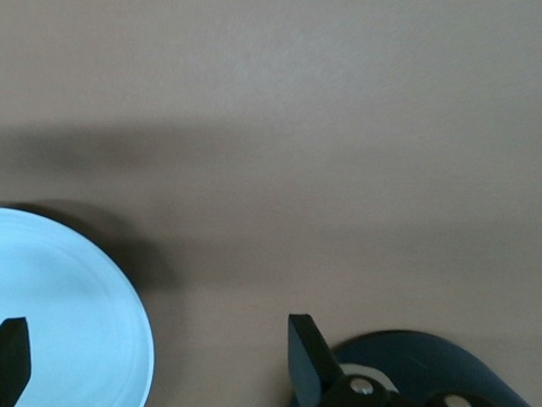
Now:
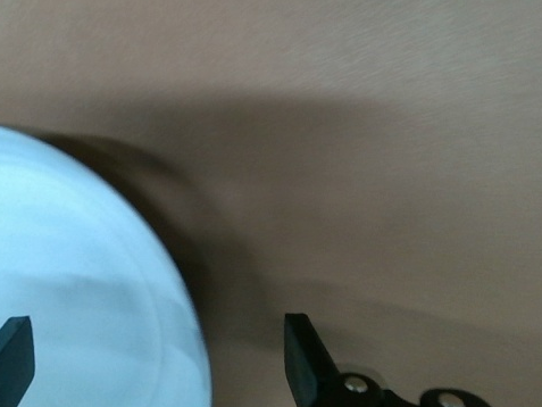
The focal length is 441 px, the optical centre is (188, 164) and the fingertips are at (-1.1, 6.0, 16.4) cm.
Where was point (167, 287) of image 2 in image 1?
[109, 273]
